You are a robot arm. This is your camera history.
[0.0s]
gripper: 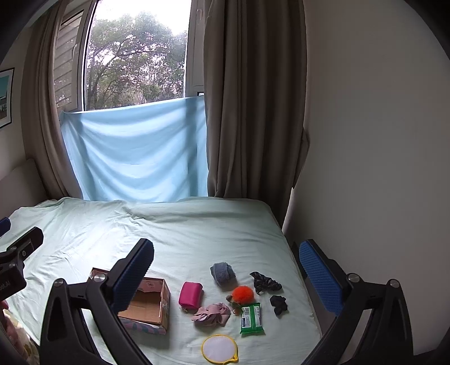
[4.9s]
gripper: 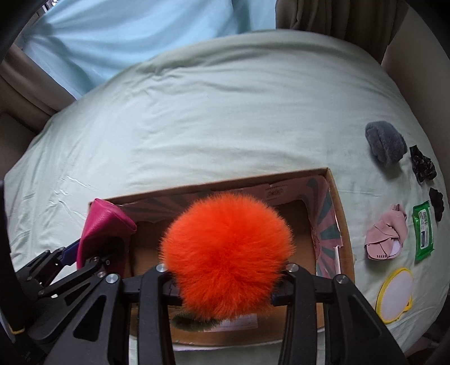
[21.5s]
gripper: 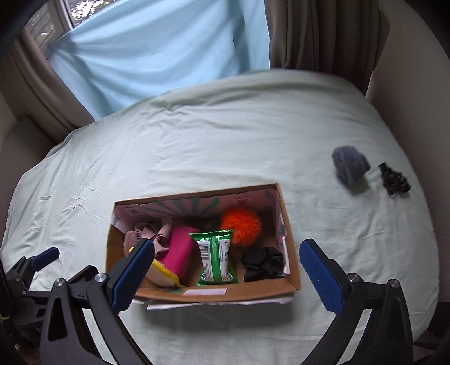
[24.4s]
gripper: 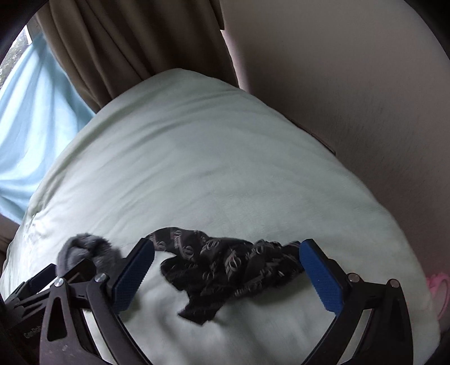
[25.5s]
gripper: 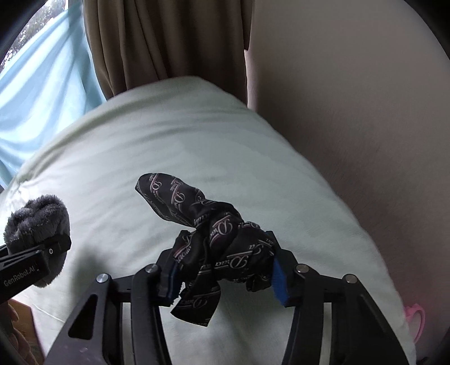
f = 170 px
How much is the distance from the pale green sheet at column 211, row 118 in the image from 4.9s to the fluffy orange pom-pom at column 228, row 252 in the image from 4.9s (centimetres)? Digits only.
30.1
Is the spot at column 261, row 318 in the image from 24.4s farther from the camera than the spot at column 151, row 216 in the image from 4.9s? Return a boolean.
false
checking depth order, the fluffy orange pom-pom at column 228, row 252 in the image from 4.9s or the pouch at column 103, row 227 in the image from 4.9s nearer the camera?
fluffy orange pom-pom
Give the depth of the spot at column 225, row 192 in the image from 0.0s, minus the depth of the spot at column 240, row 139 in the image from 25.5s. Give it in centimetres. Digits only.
77.8
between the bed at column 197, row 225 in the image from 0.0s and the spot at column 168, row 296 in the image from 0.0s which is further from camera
bed at column 197, row 225 in the image from 0.0s
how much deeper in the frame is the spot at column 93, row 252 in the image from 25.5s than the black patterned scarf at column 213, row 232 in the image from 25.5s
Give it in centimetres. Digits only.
5.9
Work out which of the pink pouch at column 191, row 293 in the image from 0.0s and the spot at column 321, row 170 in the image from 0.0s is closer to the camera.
pink pouch at column 191, row 293 in the image from 0.0s
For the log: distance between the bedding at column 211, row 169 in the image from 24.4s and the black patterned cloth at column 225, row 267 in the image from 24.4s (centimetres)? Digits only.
11.9
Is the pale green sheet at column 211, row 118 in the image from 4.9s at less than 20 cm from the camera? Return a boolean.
false
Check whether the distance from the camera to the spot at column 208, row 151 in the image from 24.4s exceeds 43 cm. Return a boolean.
false
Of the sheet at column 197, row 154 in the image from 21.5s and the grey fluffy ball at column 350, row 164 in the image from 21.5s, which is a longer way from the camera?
sheet
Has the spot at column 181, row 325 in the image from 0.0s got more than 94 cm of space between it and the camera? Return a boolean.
false
